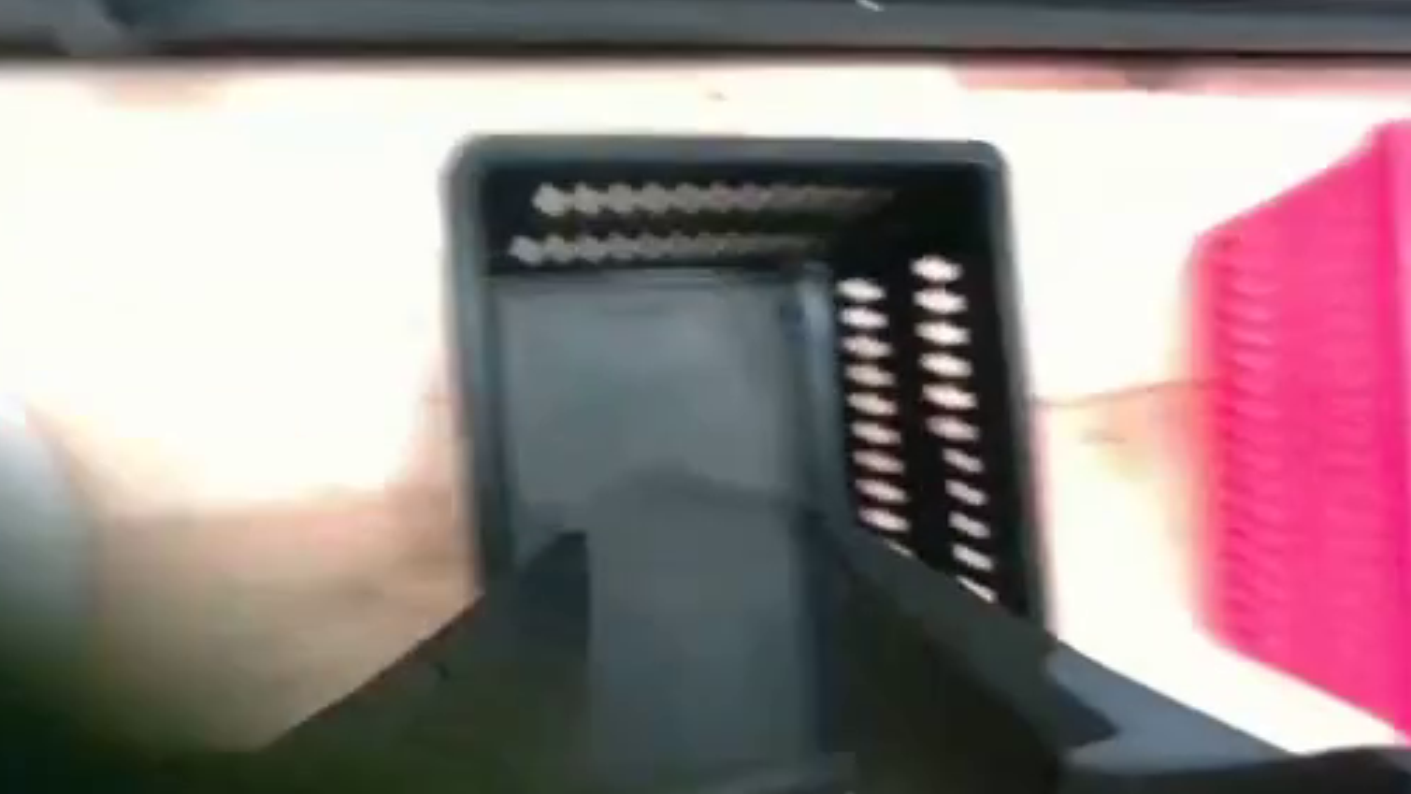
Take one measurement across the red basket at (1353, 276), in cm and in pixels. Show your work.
True size ~ 14.0 cm
Edge pixels: (1349, 158), (1349, 700)
Size in the image = 700 - 158 = 542 px
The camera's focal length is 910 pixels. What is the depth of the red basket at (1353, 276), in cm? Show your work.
Depth = focal length * true size / size in the image = 910 * 14.0 / 542 = 23.5 cm
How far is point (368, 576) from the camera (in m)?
0.20
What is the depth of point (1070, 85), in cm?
26.6
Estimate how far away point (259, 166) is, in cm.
20.0
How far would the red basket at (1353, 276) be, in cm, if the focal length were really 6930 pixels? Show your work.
Depth = focal length * true size / size in the image = 6930 * 14.0 / 542 = 179.0 cm
